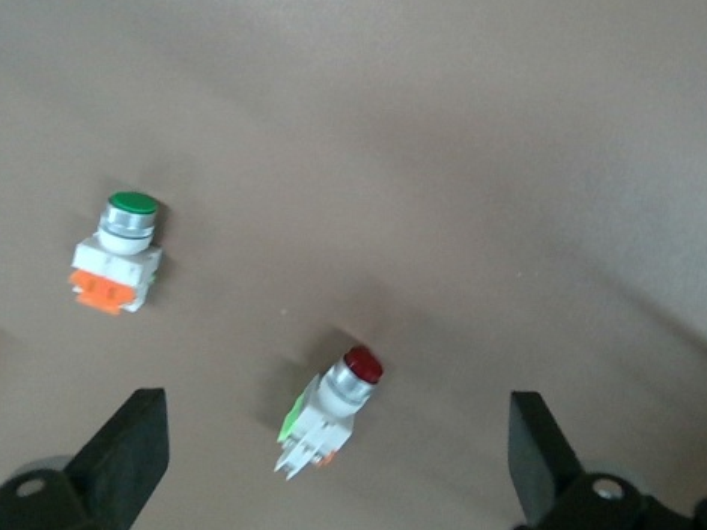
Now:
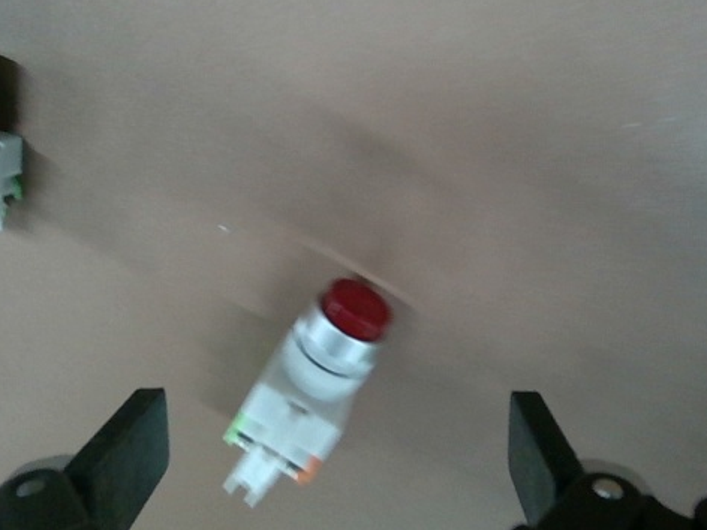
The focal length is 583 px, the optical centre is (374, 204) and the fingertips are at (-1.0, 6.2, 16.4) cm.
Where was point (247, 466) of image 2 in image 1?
[292, 454]
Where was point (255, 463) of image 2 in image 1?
[297, 452]
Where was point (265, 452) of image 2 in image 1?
[304, 446]
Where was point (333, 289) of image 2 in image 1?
[351, 352]
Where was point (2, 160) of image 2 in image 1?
[152, 264]
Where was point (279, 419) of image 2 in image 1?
[315, 427]
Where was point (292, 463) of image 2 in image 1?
[319, 453]
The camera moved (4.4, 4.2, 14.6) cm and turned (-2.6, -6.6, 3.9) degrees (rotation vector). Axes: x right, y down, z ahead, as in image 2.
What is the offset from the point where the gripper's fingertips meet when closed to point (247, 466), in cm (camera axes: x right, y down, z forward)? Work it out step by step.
In image 1: (292, 454)
Lens distortion: small
Without the rotation = (292, 454) rotated by (2.6, 6.6, -3.9) degrees = (376, 424)
Shift in x = 376 - 247 = 129 px
Pixels from centre = 376 - 374 = 2 px
Depth = (focal length * move right - pixels from centre * move ahead) / shift = (583 * 4.4 - 2 * 14.6) / 129 = (2565.2 - 29.2) / 129 = 2536 / 129 = 19.7 cm
Right of the camera = (x - centre x) * depth / focal length = (247 - 374) * 19.7 / 583 = -4.3 cm
Down from the camera = (y - centre y) * depth / focal length = (466 - 204) * 19.7 / 583 = 8.9 cm
From the fingertips = (right, down, depth) - fingertips = (-4.3, 8.9, 19.7) - (-1.0, 6.2, 16.4) = (-3.3, 2.7, 3.3) cm
Between the fingers? no
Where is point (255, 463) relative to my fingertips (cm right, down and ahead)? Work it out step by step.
In image 1: (297, 452)
Lens distortion: small
Without the rotation = (297, 452) rotated by (2.6, 6.6, -3.9) degrees = (381, 422)
Shift in x = 381 - 255 = 126 px
Pixels from centre = 381 - 374 = 7 px
Depth = (focal length * move right - pixels from centre * move ahead) / shift = (583 * 4.4 - 7 * 14.6) / 126 = (2565.2 - 102.2) / 126 = 2463 / 126 = 19.5 cm
Right of the camera = (x - centre x) * depth / focal length = (255 - 374) * 19.5 / 583 = -4.0 cm
Down from the camera = (y - centre y) * depth / focal length = (463 - 204) * 19.5 / 583 = 8.7 cm
From the fingertips = (right, down, depth) - fingertips = (-4.0, 8.7, 19.5) - (-1.0, 6.2, 16.4) = (-3.0, 2.5, 3.1) cm
Between the fingers? no
